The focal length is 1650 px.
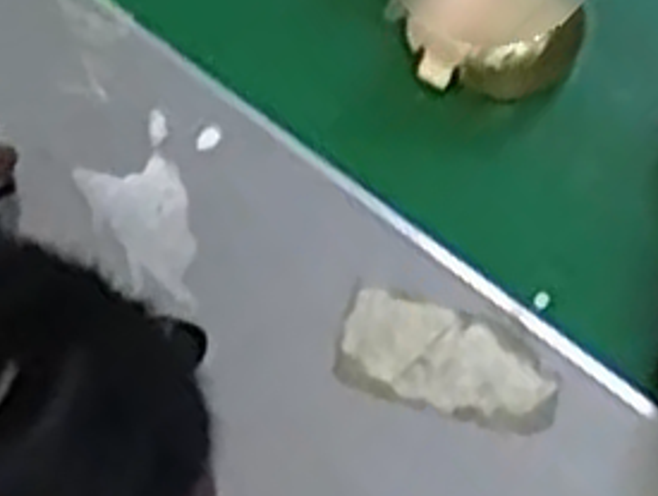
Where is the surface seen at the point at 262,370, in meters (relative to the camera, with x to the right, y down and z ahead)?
(-0.015, 0.027, 0.363)

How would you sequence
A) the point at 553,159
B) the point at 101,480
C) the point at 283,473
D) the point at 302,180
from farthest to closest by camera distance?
1. the point at 553,159
2. the point at 302,180
3. the point at 283,473
4. the point at 101,480

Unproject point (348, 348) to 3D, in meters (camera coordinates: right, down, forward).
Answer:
(0.004, 0.022, 0.367)

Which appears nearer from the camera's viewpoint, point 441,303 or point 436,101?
point 441,303

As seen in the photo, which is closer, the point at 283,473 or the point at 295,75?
the point at 283,473

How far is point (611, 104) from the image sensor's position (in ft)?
1.451

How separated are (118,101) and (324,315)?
7.8 cm

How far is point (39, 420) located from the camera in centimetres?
28.6

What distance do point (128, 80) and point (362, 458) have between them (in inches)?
4.55

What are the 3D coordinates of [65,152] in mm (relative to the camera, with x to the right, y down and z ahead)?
(-63, -23, 393)

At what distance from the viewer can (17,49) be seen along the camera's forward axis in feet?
1.343

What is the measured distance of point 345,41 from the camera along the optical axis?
1.458 feet

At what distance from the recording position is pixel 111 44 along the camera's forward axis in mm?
412

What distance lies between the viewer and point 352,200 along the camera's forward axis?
0.386 meters

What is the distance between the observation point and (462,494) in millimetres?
350

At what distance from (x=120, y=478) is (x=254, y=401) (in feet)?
0.257

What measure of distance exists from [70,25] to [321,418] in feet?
0.416

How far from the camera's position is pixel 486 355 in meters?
0.369

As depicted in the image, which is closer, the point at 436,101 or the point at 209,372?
the point at 209,372

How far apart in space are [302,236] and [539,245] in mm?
68

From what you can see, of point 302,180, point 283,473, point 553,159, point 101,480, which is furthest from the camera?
point 553,159

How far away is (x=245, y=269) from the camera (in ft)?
1.239

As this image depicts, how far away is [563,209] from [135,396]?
0.166m
